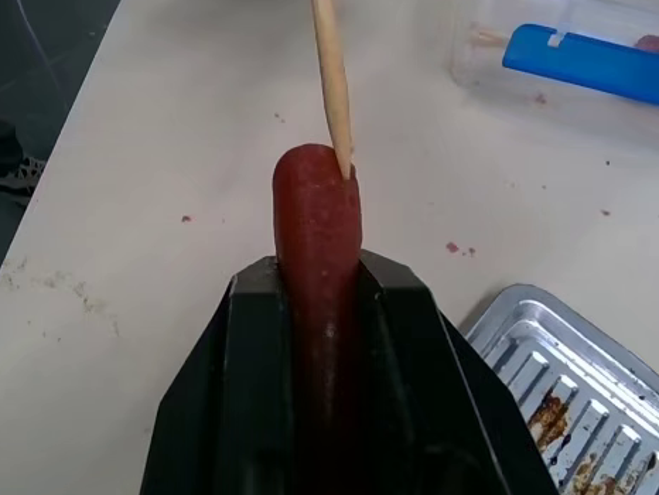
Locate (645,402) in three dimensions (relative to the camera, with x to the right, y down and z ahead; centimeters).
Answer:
(10.8, 5.3, 20.0)

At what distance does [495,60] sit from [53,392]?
0.820ft

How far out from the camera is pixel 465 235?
0.23 m

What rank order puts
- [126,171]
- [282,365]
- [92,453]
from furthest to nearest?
[126,171] > [92,453] > [282,365]

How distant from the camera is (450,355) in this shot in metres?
0.07

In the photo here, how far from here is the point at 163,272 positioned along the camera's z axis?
7.58 inches

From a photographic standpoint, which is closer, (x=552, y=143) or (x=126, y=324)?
(x=126, y=324)

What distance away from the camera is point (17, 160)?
3.452 ft

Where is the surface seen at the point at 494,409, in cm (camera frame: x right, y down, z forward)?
(1.9, 1.9, 6.6)

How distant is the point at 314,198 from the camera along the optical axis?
0.09 metres

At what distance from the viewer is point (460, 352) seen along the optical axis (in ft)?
0.24

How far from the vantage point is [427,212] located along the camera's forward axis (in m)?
0.23

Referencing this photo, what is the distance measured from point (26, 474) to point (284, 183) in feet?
0.40

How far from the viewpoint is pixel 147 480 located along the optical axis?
0.194ft

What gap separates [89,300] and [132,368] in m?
0.03

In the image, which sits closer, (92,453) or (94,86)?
(92,453)

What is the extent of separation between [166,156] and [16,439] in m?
0.11

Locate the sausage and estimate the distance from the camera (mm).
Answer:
(316, 256), 85 mm
